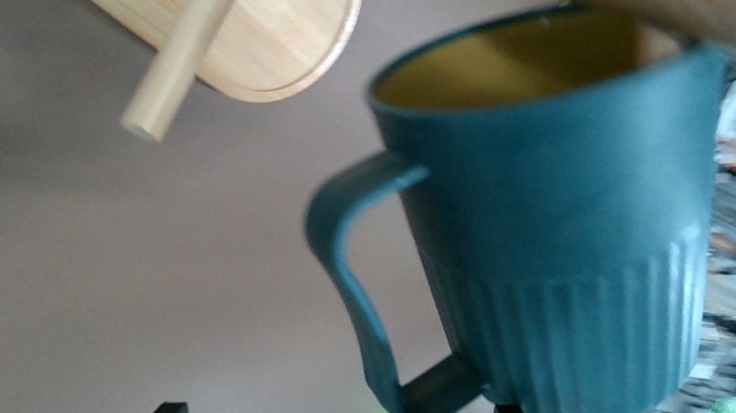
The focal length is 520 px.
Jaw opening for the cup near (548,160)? 9.0 centimeters
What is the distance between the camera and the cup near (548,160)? 10.0 centimeters
